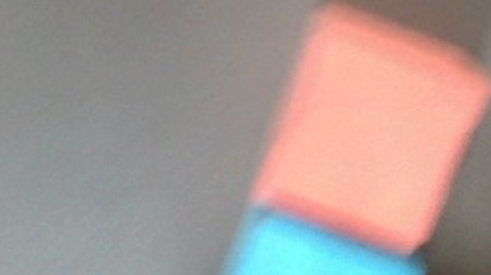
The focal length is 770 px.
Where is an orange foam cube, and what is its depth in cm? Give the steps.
Location: (385, 103)
Opposite edges: (286, 98), (457, 159)
Size in pixels = sqrt((457 - 286)^2 + (159 - 98)^2) = 182 px
Physical size ≈ 6.1 cm
Distance = focal length * physical size / size in pixels = 770 * 6.1 / 182 = 25.8 cm
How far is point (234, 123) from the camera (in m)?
0.319
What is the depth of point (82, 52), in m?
0.318
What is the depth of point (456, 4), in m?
0.302
